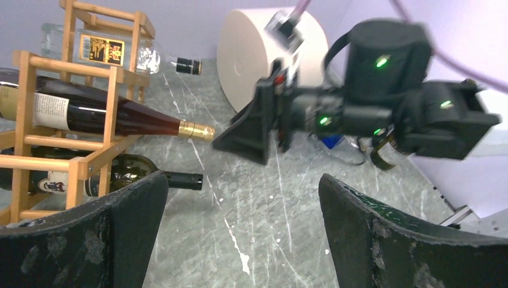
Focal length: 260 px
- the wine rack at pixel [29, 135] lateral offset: Left: 297 mm
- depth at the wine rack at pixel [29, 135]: 344 mm
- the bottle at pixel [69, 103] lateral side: Left
